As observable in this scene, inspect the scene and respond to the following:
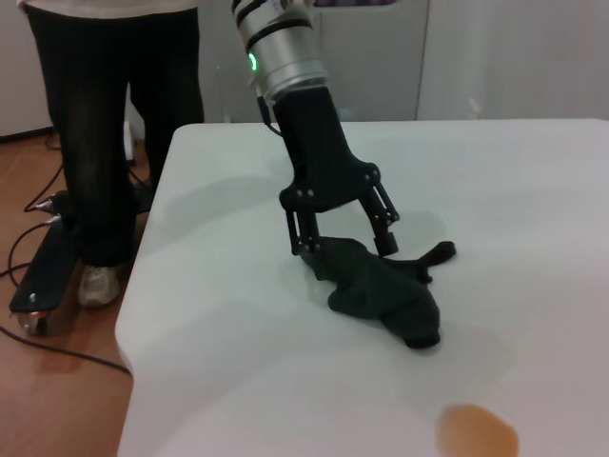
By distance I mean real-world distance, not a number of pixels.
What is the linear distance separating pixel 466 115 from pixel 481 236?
1085 mm

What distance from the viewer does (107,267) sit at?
143.3cm

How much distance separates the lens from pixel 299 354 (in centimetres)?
41.9

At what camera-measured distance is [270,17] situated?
41.0cm

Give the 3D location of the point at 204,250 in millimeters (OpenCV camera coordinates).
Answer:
(-96, 18, 519)

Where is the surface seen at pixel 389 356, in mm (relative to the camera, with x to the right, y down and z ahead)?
(57, 92, 419)

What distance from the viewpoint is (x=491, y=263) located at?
1.681ft

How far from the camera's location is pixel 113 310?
4.768ft

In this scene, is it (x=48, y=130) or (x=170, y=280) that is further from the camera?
(x=48, y=130)

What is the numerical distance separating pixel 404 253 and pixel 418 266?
30 millimetres

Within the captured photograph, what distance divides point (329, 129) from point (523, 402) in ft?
0.753

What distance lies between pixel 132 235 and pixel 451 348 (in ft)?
3.978

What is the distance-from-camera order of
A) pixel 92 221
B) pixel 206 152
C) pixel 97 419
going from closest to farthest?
1. pixel 206 152
2. pixel 97 419
3. pixel 92 221

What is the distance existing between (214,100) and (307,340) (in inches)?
59.32

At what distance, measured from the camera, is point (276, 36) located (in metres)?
0.411

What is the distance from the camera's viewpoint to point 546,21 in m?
1.183

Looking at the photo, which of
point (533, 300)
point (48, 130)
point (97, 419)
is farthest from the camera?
point (48, 130)

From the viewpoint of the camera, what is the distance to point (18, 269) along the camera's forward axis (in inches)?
60.96

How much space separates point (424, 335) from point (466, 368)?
37mm

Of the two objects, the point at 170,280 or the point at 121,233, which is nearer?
the point at 170,280

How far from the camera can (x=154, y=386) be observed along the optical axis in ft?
1.295

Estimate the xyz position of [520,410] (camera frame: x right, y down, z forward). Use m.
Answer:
(0.138, 0.119, 0.384)
